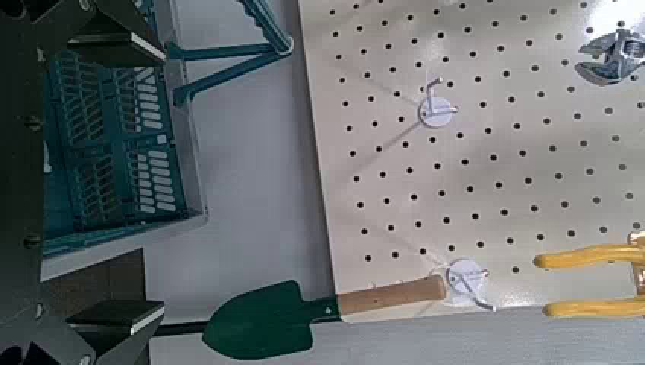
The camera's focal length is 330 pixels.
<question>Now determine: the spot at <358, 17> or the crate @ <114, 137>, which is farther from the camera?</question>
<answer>The spot at <358, 17>.</answer>
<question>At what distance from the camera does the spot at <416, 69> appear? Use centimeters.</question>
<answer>36.5 cm.</answer>
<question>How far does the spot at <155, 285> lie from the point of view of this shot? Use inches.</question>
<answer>16.8 in.</answer>
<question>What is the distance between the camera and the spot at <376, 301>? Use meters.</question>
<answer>0.275 m.</answer>
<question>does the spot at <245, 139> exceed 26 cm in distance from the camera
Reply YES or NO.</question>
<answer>YES.</answer>
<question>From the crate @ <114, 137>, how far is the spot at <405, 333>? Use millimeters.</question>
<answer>370 mm.</answer>
